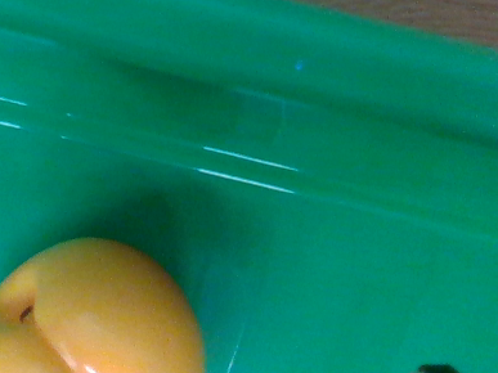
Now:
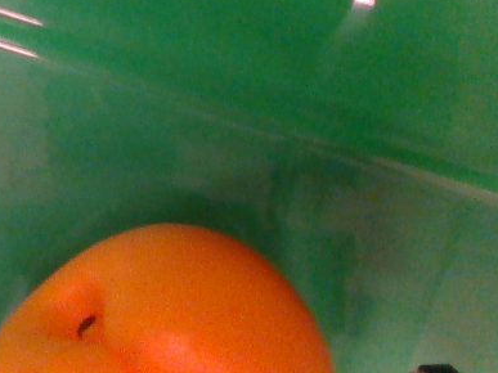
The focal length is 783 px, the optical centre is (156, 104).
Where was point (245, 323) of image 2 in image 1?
[131, 311]
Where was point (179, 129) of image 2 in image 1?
[103, 167]
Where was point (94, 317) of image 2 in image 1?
[31, 309]
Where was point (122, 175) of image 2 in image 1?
[61, 203]
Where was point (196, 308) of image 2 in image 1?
[97, 301]
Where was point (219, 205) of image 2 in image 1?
[134, 222]
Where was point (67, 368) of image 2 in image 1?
[9, 345]
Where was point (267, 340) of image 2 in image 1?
[145, 322]
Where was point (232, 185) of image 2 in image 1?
[144, 208]
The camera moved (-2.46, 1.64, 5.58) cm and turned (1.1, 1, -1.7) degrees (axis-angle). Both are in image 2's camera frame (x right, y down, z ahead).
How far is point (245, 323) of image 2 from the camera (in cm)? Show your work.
In image 1: (131, 311)
Lens distortion: small
With the camera's turn undone = (131, 311) rotated by (-1.1, -1, 1.7) degrees = (111, 326)
Disparity in x = 111 - 245 = -134 px
Pixels from centre = 111 - 156 = -45 px
Depth = (focal length * move right - pixels from centre * move ahead) / disparity = (783 * (-2.46) - (-45) * 5.58) / (-134) = (-1926.18 - (-251.1)) / (-134) = -1675.08 / (-134) = 12.5 cm
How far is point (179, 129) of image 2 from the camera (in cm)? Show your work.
In image 1: (103, 167)
Lens distortion: small
With the camera's turn undone = (103, 167) rotated by (-1.1, -1, 1.7) degrees = (87, 180)
Disparity in x = 87 - 179 = -92 px
Pixels from centre = 87 - 156 = -69 px
Depth = (focal length * move right - pixels from centre * move ahead) / disparity = (783 * (-2.46) - (-69) * 5.58) / (-92) = (-1926.18 - (-385.02)) / (-92) = -1541.16 / (-92) = 16.8 cm
